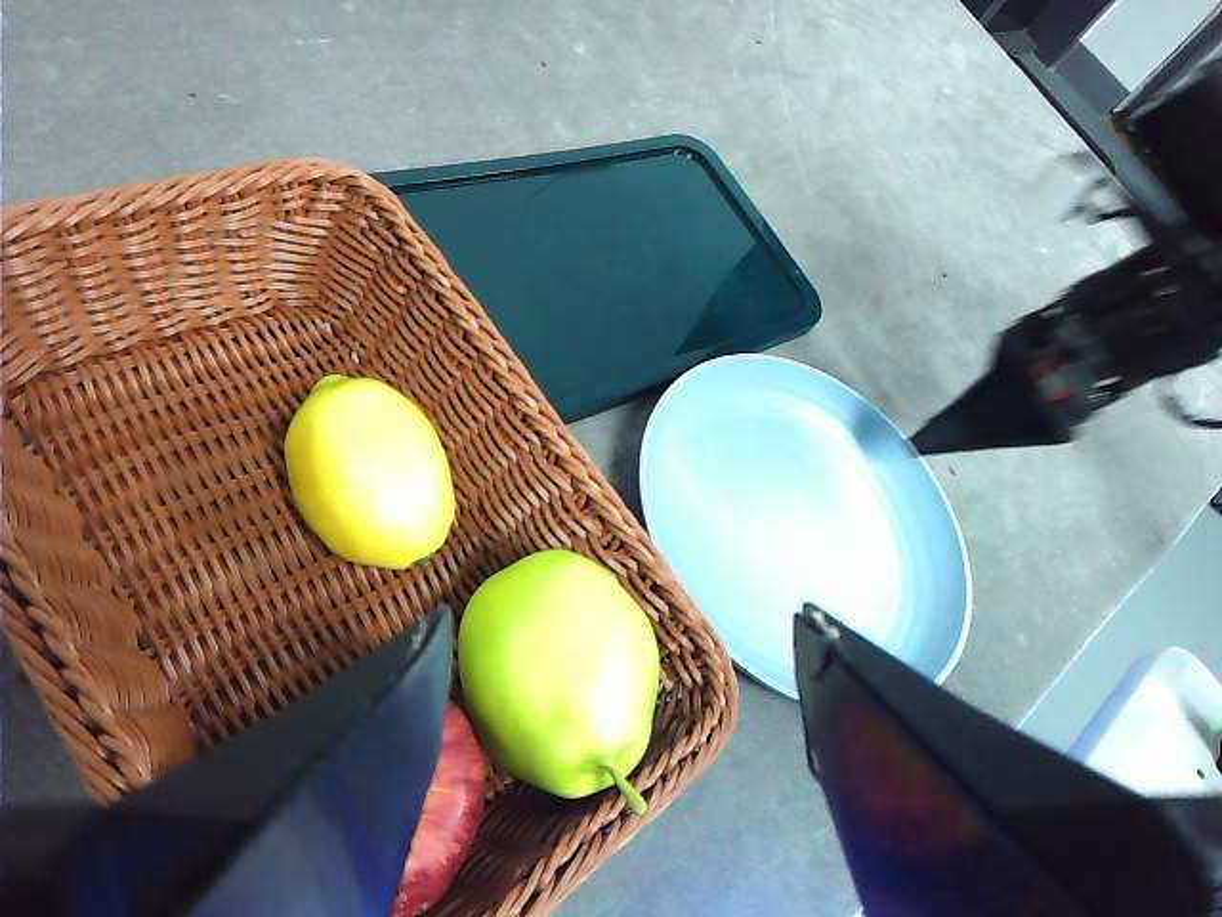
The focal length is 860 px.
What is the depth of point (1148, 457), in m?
0.63
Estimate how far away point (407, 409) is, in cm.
32.4
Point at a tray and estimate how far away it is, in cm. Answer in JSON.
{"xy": [594, 258], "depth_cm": 48.9}
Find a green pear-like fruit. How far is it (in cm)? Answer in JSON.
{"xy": [558, 669], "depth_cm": 27.6}
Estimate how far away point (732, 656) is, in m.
0.39
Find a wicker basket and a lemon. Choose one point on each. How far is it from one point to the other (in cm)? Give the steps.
Wicker basket: pixel (155, 287), depth ≈ 34.2 cm
Lemon: pixel (367, 469), depth ≈ 30.3 cm
Difference across the image ≈ 11.8 cm
Depth difference = 34.2 - 30.3 = 3.9 cm
Straight-line distance = √(difference across the image² + depth difference²) = √(11.8² + 3.9²) = 12.4 cm
